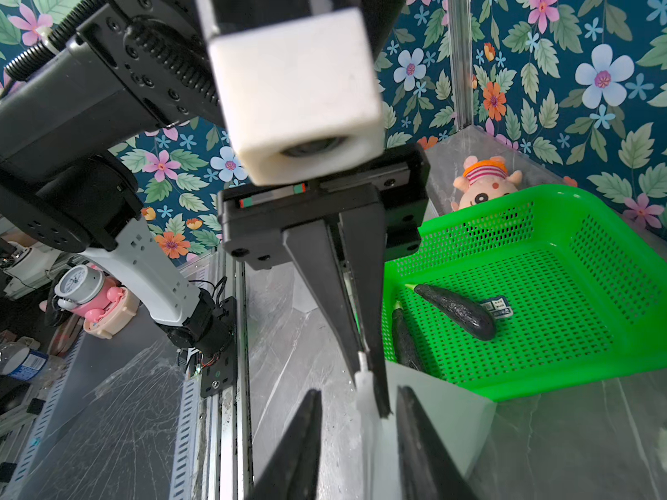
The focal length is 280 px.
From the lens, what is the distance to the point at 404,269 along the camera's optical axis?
1.709ft

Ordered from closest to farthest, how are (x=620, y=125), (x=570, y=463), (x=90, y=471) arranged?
(x=570, y=463)
(x=620, y=125)
(x=90, y=471)

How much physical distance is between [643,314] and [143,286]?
2.167ft

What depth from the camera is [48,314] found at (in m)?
0.839

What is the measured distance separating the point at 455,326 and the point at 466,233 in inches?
5.85

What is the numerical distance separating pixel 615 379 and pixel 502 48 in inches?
23.21

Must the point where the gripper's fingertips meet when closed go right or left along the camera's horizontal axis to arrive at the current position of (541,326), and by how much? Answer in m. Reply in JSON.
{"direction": "right", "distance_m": 0.304}

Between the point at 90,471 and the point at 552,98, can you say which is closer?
the point at 552,98

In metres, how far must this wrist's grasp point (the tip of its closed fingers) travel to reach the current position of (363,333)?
0.029

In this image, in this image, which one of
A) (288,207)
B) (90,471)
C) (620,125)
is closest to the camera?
(288,207)

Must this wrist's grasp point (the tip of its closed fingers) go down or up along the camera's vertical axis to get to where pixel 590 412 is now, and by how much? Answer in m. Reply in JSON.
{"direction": "down", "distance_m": 0.137}

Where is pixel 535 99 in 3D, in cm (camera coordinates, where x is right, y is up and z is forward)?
(40.6, 28.2, 53.4)

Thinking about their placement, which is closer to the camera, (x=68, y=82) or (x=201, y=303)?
(x=68, y=82)

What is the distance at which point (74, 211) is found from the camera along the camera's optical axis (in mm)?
298

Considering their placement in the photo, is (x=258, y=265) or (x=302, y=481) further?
(x=258, y=265)

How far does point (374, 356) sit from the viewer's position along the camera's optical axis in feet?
0.392

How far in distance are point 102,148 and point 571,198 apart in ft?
1.842

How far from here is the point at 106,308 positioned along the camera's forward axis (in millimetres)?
752

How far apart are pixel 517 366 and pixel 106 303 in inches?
35.65

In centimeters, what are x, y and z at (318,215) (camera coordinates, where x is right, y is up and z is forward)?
(-0.6, 1.4, 12.5)

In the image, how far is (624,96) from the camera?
383 mm

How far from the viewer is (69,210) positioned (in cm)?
29.5

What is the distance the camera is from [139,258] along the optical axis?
15.52 inches

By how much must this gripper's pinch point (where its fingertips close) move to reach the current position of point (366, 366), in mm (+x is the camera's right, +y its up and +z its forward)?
(8, 2, 23)

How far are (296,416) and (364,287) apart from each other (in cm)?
5.5

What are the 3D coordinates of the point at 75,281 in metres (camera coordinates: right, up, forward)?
(-0.635, -0.072, 0.738)

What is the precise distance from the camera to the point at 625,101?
385 mm
